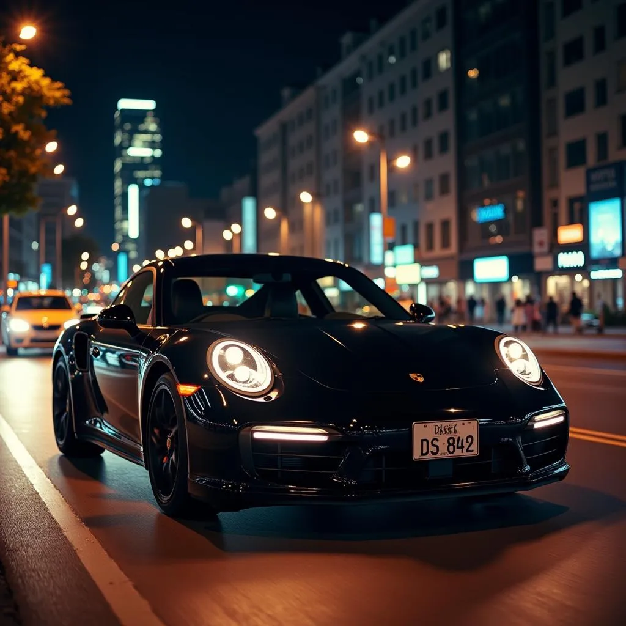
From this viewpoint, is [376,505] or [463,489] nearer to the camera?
[463,489]

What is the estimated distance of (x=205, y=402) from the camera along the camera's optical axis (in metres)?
5.43

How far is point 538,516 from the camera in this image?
5773mm

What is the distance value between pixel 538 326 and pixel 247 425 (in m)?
38.8

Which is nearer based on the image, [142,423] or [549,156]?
[142,423]

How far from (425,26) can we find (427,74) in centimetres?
298

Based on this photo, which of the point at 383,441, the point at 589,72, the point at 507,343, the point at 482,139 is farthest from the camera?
the point at 482,139

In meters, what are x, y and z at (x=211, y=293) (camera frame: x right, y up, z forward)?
(-0.67, 0.13, 7.38)

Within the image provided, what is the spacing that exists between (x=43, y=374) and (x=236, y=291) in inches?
484

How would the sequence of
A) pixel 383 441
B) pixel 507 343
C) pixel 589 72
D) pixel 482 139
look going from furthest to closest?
pixel 482 139 → pixel 589 72 → pixel 507 343 → pixel 383 441

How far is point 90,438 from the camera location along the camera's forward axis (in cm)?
776

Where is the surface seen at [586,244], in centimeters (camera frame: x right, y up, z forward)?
(1118, 279, 4562)

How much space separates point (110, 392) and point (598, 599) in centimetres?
393

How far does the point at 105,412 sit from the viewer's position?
7426 millimetres

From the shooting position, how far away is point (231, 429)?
5.27m

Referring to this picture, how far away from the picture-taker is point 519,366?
19.2 feet

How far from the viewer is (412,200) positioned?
72.3 m

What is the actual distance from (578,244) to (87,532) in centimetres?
4949

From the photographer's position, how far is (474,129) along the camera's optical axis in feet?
210

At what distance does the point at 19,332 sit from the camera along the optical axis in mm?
27906

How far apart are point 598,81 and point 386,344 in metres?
48.9

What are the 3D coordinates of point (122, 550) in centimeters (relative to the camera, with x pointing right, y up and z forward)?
(-90, -112, 525)

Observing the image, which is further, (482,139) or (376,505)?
(482,139)
